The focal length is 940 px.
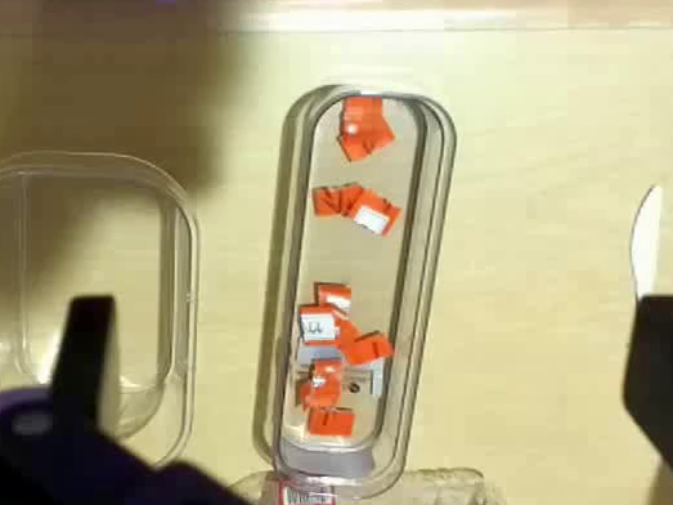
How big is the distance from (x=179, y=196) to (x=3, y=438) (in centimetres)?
46.4

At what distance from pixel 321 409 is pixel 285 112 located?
19.6 cm

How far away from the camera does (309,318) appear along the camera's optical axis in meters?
0.602

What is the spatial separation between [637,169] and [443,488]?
24.3cm

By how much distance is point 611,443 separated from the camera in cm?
67.0

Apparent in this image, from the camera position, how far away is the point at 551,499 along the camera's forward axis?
0.681 metres

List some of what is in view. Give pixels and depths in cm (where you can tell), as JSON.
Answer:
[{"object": "long clear-plastic container", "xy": [440, 201]}, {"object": "wooden table", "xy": [532, 124], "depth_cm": 58.5}, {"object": "wider clear-plastic container", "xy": [187, 291]}]

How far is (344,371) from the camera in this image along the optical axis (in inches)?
24.37

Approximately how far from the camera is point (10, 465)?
0.106 m

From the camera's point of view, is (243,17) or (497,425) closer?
(243,17)

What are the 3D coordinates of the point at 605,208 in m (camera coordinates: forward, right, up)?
(0.608, 0.162, 0.027)

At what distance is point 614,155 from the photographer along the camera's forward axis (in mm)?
598

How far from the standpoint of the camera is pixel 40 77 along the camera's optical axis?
0.536m

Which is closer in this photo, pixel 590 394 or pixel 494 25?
pixel 494 25

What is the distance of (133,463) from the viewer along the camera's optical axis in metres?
0.105

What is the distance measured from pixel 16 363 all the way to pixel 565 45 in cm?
38.8

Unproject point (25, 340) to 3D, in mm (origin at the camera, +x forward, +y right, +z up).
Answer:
(589, -201, -57)
